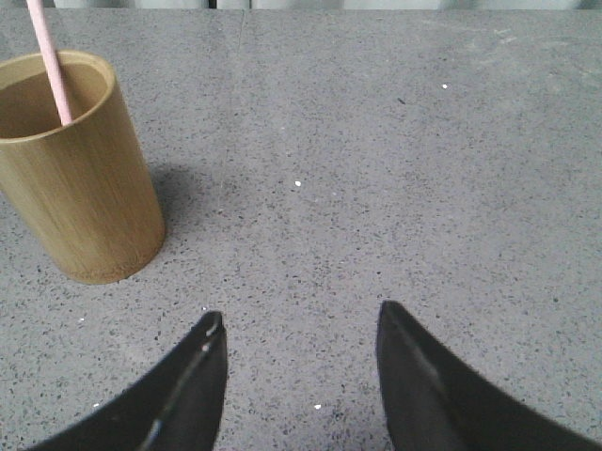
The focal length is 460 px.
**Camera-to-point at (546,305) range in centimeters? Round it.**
Roughly 31 centimetres from the viewpoint.

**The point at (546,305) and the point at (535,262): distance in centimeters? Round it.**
Best guess: 4 centimetres.

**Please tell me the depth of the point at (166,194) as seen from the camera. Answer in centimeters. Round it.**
Close to 37 centimetres.

